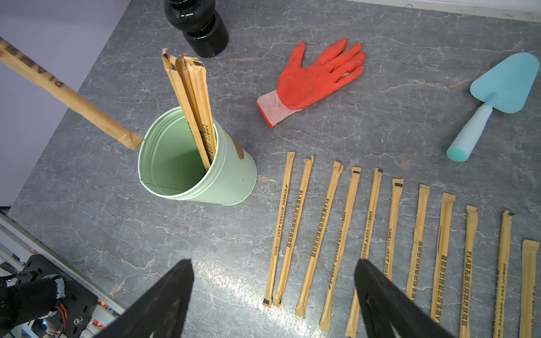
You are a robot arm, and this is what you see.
(1) The black vase @ column 192, row 15, left or right of the fingertips, and how much (metres)? No need to be exact.
Solution: Left 0.15 metres.
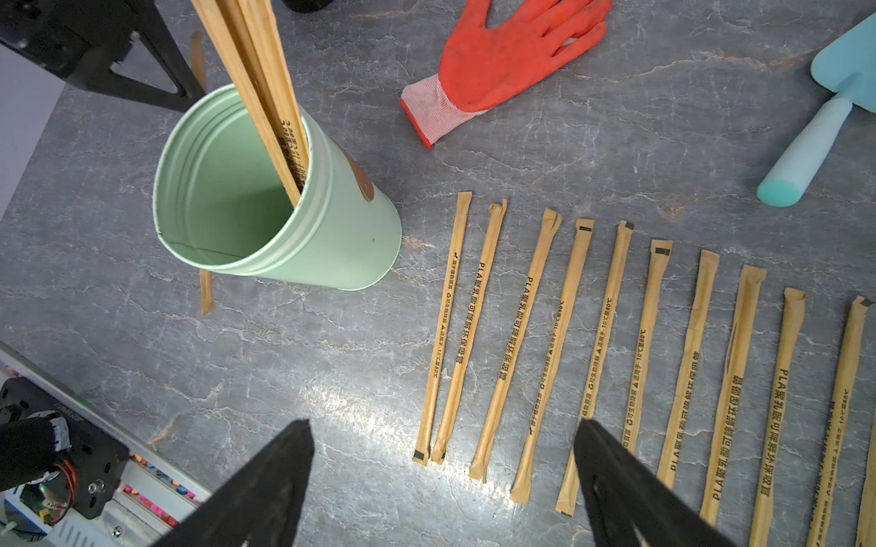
(2) The glove @ column 497, row 61, left or right of the fingertips, and how much (metres)? No need to be exact.
Solution: Right 0.05 metres.
